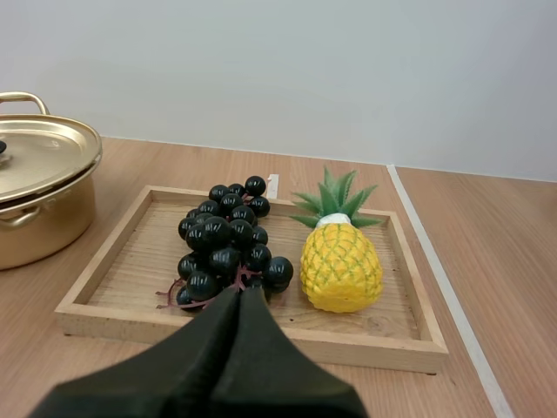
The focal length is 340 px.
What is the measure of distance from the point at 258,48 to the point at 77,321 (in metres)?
0.343

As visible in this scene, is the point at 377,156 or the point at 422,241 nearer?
the point at 422,241

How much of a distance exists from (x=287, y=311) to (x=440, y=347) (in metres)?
0.108

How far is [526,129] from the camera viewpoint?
44.8cm

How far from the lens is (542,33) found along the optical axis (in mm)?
383

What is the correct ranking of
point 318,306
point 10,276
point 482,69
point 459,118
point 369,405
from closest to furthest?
point 369,405 < point 318,306 < point 10,276 < point 482,69 < point 459,118

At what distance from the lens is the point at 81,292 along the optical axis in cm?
23.8

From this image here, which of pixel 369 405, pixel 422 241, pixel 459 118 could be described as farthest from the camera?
pixel 459 118

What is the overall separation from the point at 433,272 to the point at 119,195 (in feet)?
1.101

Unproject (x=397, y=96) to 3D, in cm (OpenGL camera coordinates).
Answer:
(14.9, 14.8, -43.2)

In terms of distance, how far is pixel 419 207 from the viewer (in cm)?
40.4

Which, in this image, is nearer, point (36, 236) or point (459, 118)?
point (36, 236)

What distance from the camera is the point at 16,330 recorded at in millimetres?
233

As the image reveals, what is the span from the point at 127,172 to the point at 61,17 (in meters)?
0.195

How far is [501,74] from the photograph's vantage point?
410mm

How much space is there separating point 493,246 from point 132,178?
1.349 feet

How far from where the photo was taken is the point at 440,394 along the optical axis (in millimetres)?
223

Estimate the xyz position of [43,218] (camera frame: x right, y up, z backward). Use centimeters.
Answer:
(-18.4, -0.5, -26.0)

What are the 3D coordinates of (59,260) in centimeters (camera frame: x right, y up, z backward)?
(-19.0, -4.2, -28.9)

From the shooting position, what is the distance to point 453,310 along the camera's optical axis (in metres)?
0.282

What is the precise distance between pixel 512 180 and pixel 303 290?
40.5cm

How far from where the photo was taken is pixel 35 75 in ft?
1.432
